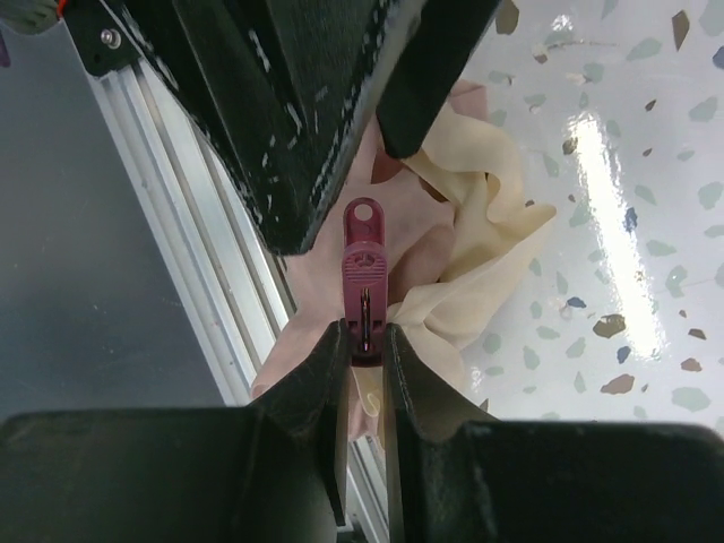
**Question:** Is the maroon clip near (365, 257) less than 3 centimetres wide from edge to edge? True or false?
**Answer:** true

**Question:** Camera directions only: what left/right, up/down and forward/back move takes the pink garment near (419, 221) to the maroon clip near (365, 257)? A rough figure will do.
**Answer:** left by 2 centimetres, down by 2 centimetres, back by 4 centimetres

